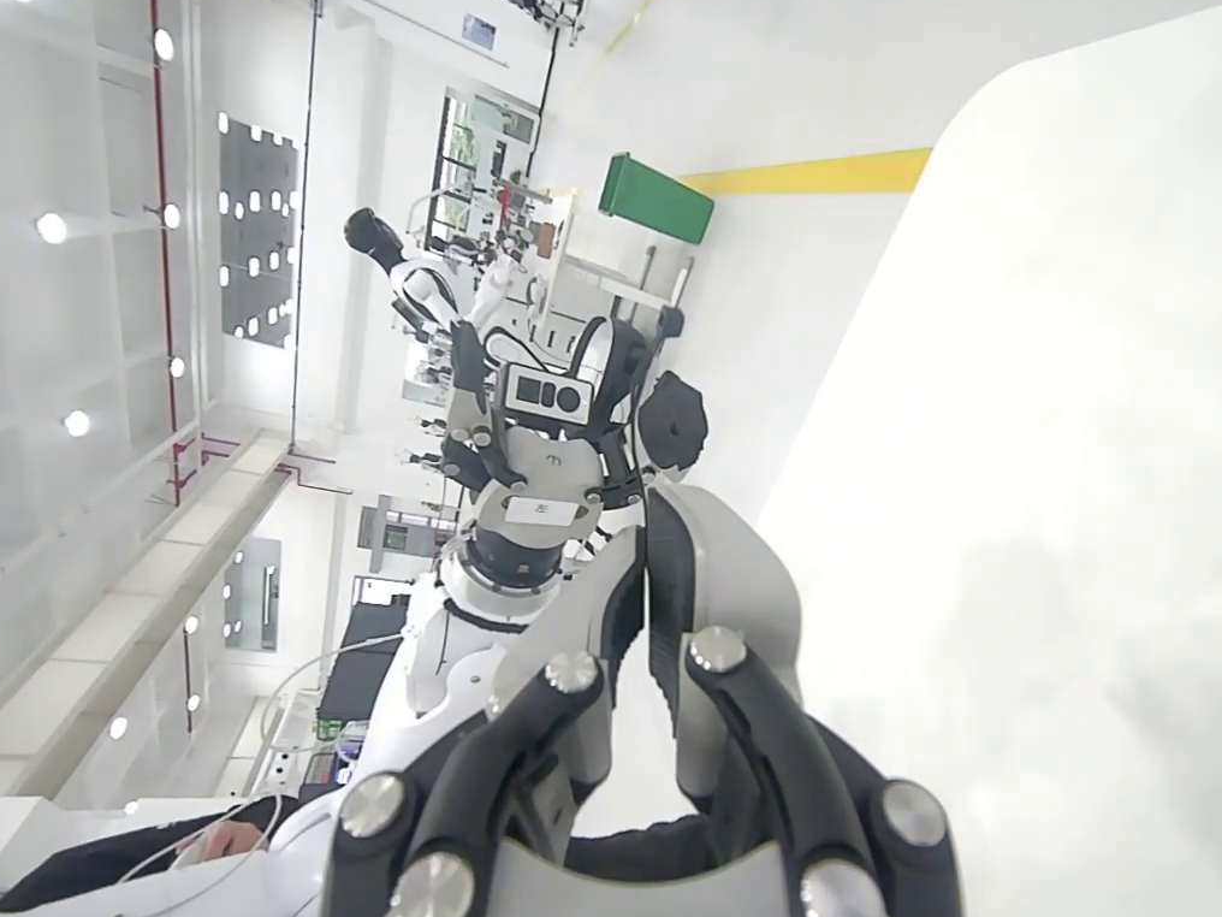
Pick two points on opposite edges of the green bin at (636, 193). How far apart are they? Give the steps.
True size ≈ 48.0 cm
Edges: (605, 179), (709, 216)
Apparent size = √((709 - 605)² + (216 - 179)²) = 110 px
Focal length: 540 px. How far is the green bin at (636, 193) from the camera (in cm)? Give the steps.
Distance = focal length × true size / apparent size = 540 × 48.0 / 110 = 235.6 cm
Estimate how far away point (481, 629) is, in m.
0.354
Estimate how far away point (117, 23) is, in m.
4.526
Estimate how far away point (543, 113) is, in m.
5.942
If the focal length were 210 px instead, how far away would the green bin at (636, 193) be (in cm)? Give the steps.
Distance = focal length × true size / apparent size = 210 × 48.0 / 110 = 91.6 cm
